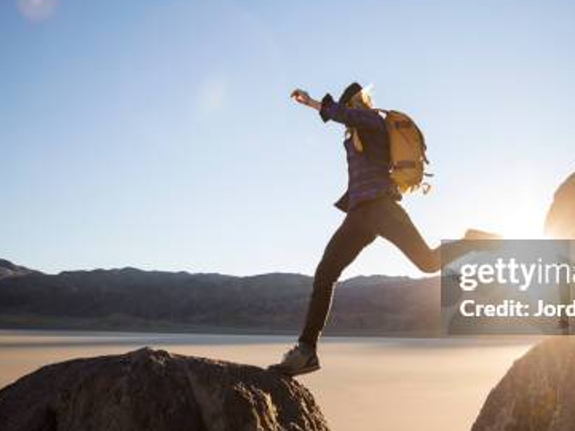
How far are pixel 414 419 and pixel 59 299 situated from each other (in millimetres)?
52818

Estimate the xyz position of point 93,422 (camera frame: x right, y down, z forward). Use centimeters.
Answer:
(-85, 92, 292)

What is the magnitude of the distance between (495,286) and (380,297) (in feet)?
178

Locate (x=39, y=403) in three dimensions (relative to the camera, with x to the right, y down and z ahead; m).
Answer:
(-1.13, 0.86, 3.05)

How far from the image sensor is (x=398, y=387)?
1495 centimetres

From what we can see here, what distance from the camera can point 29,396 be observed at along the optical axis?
3123 mm

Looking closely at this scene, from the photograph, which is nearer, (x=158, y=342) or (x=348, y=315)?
(x=158, y=342)

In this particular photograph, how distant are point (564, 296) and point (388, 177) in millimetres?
1151

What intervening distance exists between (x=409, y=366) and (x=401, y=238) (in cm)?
1775

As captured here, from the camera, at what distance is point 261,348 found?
1088 inches

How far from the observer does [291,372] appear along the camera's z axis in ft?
12.3

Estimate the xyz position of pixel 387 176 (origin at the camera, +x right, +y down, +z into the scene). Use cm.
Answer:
(58, -23, 355)

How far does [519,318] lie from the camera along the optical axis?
357cm

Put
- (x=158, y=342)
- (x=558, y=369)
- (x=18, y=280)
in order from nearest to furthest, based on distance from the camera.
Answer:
(x=558, y=369)
(x=158, y=342)
(x=18, y=280)

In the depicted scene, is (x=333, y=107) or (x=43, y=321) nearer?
(x=333, y=107)

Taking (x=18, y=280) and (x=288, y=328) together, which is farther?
(x=18, y=280)

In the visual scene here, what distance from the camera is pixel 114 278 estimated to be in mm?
72396

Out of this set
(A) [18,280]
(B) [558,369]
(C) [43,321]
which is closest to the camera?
(B) [558,369]

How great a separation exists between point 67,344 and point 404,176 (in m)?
27.0

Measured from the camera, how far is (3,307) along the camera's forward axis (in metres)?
55.8

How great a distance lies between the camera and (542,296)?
10.9ft

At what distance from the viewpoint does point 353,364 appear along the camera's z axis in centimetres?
2044

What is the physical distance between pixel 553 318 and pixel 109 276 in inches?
2888
